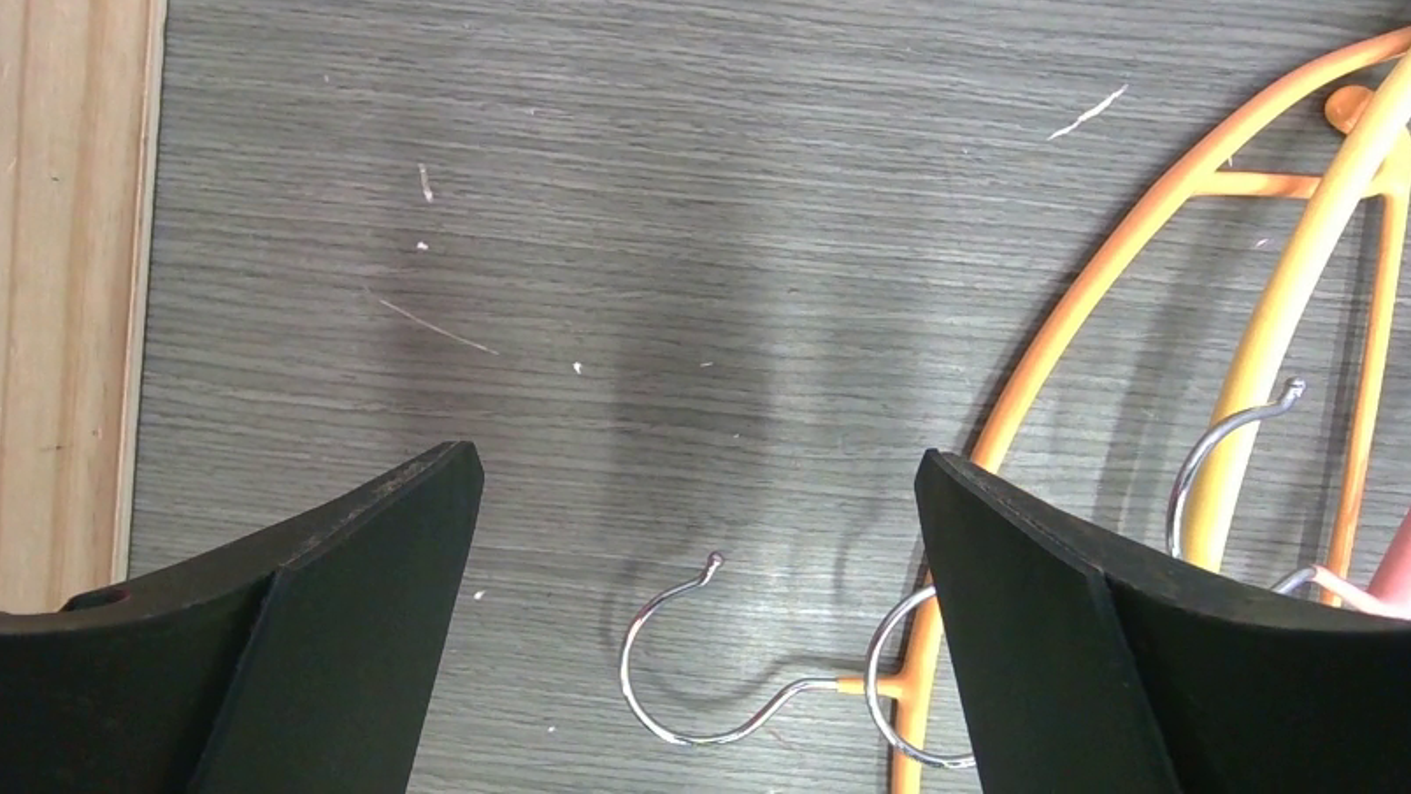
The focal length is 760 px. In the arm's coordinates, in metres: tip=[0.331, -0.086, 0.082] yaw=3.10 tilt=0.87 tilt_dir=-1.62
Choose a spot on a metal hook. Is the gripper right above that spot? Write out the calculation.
Metal hook: at (1266, 411)
Spot straight below the gripper: (692, 438)
Gap right in the picture ≈ 0.143 m
Gap up in the picture ≈ 0.009 m
Picture right, in the arm's axes = (cos(yaw), sin(yaw)) = (cos(3.10), sin(3.10)) = (-0.999, 0.042)
Picture up, in the arm's axes = (-sin(yaw), cos(yaw)) = (-0.042, -0.999)
Move = gap right × picture right + gap up × picture up = 0.143 × (-0.999, 0.042) + 0.009 × (-0.042, -0.999) = (-0.143, -0.003) m
New position = tip + move = (0.331, -0.086) + (-0.143, -0.003) = (0.188, -0.089) m
Length of the move = √((-0.143)² + (-0.003)²) = 0.143 m
Lined up (within 0.02 m)? 0.143 ≥ 0.02, so no
